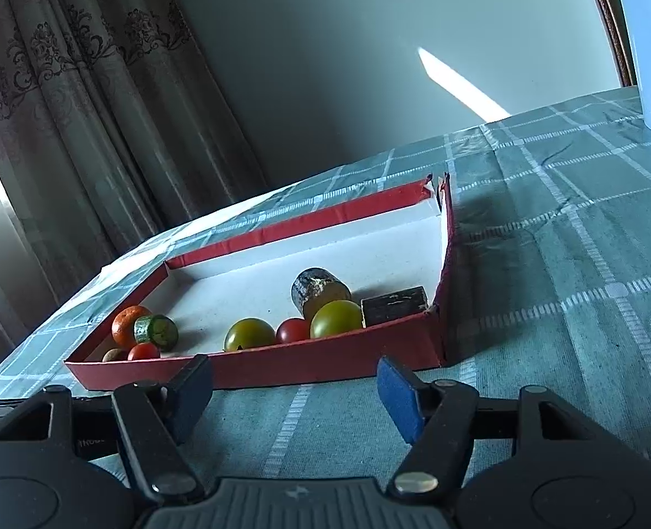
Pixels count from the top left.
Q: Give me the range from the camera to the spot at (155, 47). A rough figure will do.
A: 1.16 metres
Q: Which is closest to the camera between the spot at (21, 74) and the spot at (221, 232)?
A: The spot at (221, 232)
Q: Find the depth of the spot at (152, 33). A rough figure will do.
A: 1.15 metres
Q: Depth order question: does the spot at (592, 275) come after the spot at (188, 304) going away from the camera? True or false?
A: False
